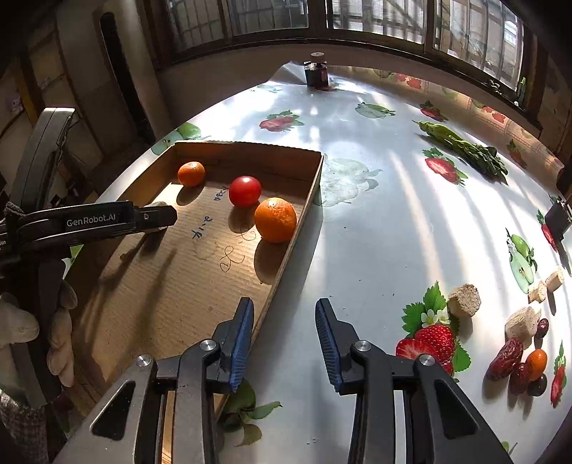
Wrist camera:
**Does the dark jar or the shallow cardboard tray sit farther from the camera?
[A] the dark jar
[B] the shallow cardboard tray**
A

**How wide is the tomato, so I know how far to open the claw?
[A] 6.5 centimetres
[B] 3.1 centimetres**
B

